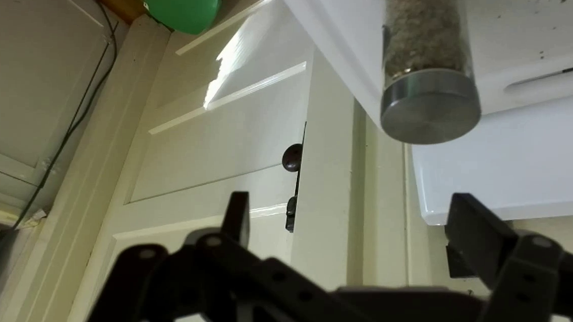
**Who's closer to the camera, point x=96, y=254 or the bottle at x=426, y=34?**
the bottle at x=426, y=34

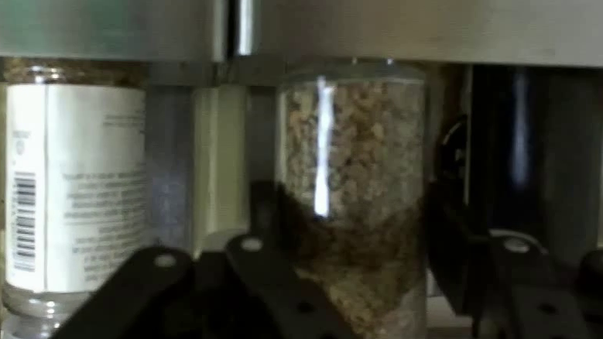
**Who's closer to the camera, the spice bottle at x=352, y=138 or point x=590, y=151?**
the spice bottle at x=352, y=138

